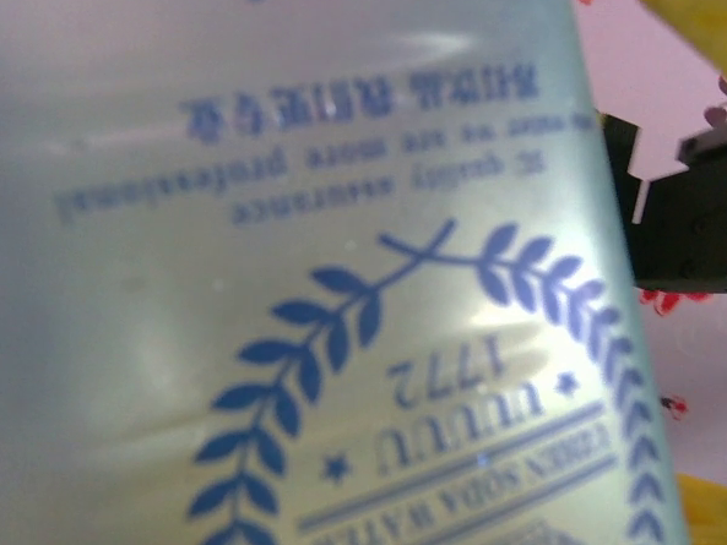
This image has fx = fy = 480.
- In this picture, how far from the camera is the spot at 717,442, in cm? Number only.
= 58.4
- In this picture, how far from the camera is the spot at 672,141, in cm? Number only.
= 52.2
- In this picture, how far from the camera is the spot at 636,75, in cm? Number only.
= 52.3
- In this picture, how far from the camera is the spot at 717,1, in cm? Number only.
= 7.6
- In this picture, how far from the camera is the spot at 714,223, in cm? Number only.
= 14.9
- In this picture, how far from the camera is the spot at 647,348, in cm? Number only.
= 59.4
